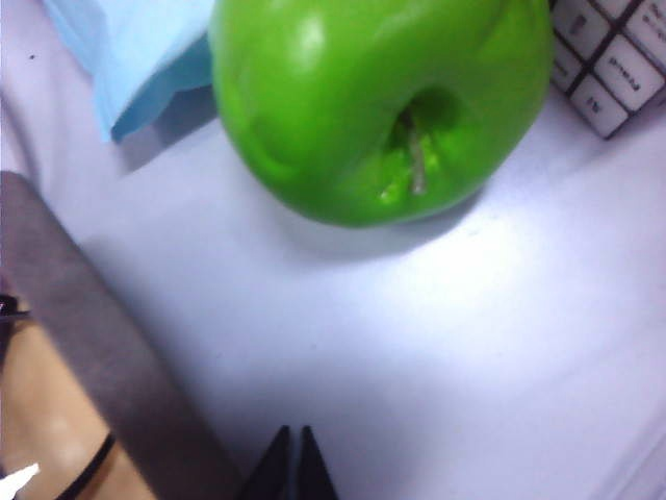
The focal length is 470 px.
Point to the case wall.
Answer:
(94, 343)

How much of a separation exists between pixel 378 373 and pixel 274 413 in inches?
1.35

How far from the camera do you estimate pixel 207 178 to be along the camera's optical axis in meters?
0.162

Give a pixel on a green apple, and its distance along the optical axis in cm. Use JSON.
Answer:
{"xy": [385, 105], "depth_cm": 9.1}

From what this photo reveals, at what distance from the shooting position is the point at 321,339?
0.484ft

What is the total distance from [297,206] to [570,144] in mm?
91

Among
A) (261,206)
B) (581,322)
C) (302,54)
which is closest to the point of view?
(302,54)

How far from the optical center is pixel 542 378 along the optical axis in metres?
0.137

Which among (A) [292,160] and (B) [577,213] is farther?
(B) [577,213]

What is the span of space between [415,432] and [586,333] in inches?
2.24

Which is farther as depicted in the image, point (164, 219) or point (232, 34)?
point (164, 219)

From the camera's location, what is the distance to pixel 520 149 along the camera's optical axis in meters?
0.149

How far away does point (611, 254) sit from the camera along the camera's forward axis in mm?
140

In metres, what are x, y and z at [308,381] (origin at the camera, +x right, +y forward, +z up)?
(-0.009, 0.146, -0.041)

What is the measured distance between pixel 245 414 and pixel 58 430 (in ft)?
0.185

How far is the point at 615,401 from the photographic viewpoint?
133 millimetres

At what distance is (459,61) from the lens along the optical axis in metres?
0.088

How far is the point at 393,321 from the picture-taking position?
145mm

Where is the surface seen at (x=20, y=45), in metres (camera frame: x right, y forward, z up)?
(-0.124, 0.184, 0.079)
